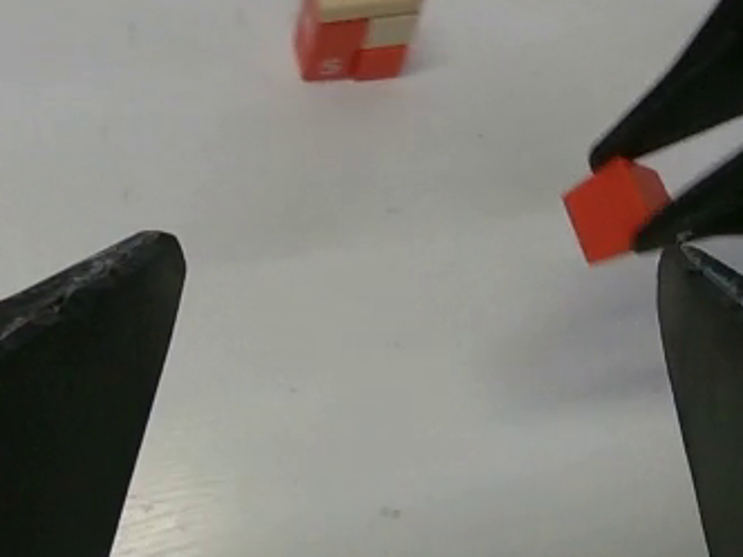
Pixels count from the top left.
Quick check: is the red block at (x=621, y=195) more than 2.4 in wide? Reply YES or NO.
NO
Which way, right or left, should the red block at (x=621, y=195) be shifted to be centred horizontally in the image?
Left
